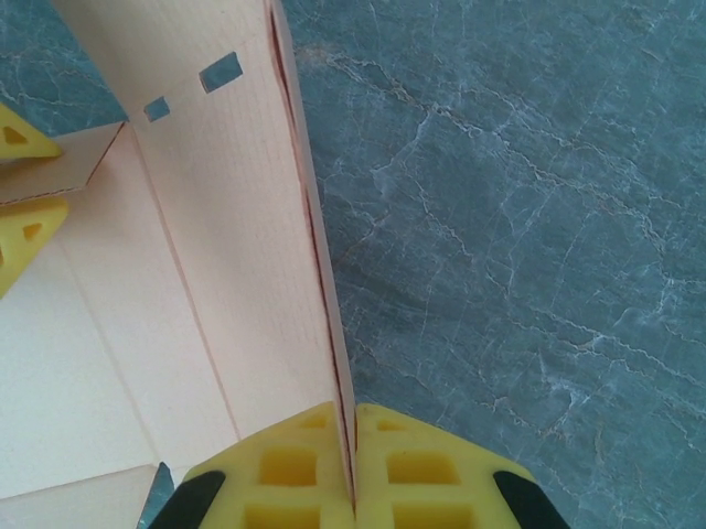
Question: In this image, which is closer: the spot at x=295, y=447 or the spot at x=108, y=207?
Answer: The spot at x=295, y=447

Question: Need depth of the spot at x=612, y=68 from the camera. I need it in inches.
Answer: Approximately 8.0 inches

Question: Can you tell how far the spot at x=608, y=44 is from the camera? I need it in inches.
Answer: Approximately 8.0 inches

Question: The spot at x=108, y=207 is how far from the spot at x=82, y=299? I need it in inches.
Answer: Approximately 1.7 inches

